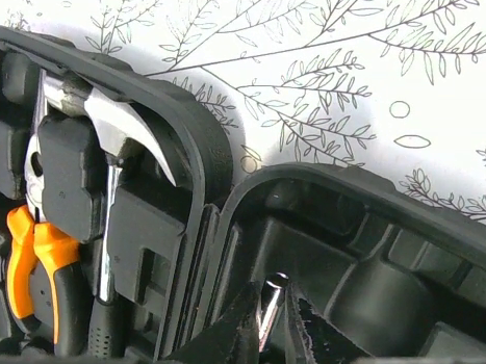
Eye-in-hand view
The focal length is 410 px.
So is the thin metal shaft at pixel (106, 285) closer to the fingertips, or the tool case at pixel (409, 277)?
The tool case
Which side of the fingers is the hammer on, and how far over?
Left by 2.2 in
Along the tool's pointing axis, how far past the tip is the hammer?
Approximately 1.8 in
